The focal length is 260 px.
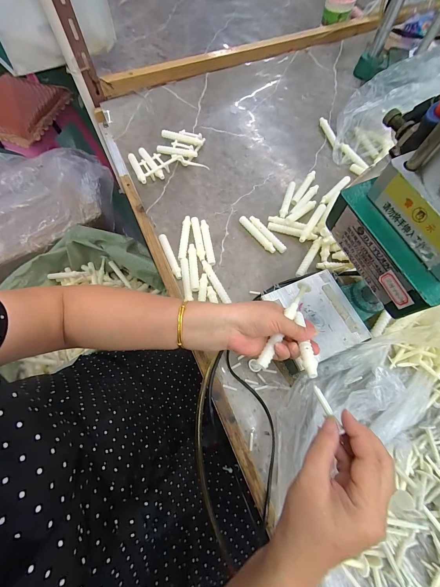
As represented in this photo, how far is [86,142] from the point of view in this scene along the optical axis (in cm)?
103.7

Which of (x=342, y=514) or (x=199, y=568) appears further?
(x=199, y=568)

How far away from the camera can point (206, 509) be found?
1.271 ft

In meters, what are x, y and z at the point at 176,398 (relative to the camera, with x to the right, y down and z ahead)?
(-0.078, 0.186, 0.461)

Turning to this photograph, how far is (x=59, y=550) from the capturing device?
0.16 meters

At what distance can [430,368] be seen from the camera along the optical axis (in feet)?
1.26

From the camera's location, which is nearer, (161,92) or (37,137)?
(161,92)

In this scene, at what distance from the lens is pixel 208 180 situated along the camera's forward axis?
55.2 centimetres

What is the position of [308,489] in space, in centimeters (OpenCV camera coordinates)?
(7.2, 15.9, 21.0)

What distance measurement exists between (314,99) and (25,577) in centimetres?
89.0

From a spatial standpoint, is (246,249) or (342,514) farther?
(246,249)

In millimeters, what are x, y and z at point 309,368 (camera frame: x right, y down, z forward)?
(97, 82, 283)

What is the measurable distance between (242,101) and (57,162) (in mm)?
549

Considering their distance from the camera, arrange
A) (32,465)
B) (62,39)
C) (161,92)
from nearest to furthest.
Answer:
1. (32,465)
2. (62,39)
3. (161,92)

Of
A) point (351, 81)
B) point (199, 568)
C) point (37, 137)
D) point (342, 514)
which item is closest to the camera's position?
point (342, 514)

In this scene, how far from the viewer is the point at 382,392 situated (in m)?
0.35

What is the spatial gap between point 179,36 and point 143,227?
60.4cm

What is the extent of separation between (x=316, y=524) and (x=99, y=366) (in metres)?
0.38

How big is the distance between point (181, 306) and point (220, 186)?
0.35 metres

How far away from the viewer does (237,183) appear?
0.55m

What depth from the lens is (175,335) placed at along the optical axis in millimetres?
300

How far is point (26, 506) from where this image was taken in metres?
0.15

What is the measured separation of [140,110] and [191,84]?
0.14m
